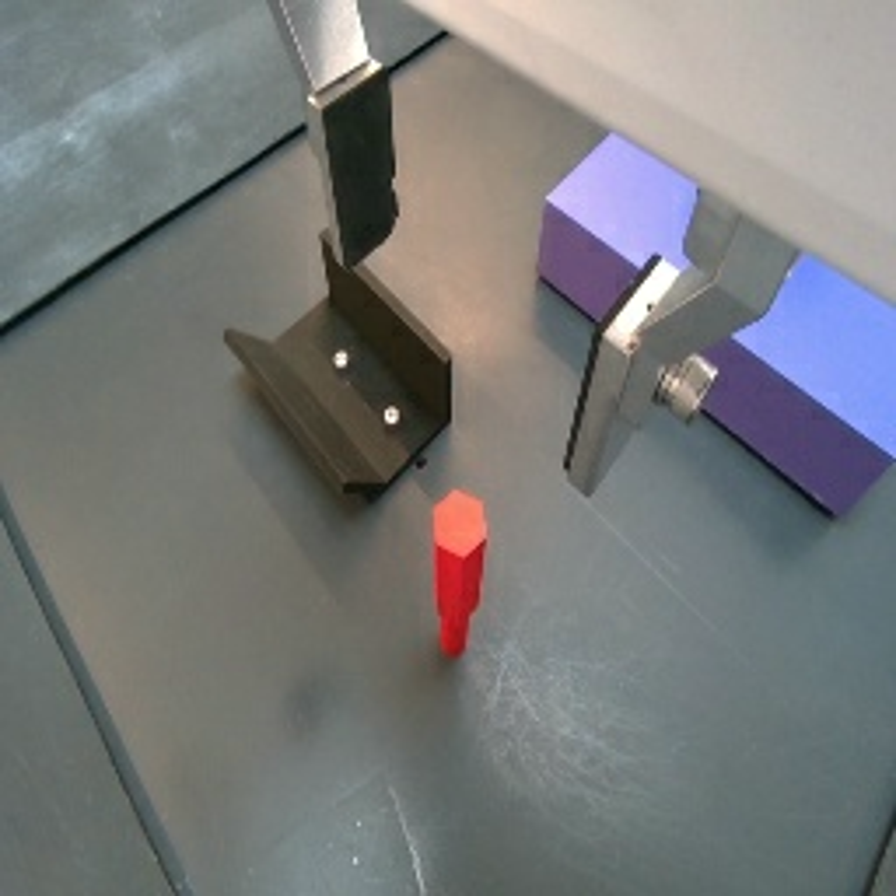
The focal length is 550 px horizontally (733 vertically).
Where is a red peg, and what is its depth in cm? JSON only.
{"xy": [460, 519], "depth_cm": 21.5}
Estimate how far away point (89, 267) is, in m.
0.416
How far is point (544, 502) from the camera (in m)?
0.333
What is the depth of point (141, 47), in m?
0.428
